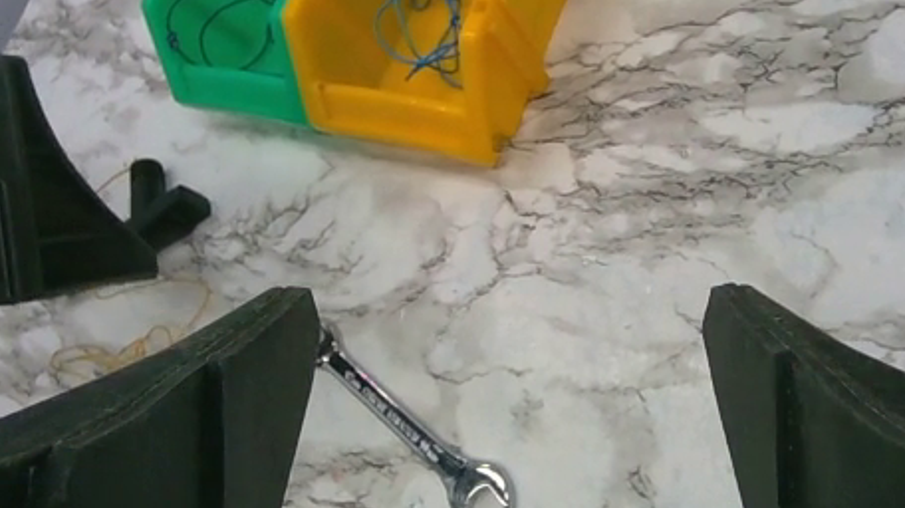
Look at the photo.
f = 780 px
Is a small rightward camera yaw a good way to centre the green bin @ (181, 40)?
no
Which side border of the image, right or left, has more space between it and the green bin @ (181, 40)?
right
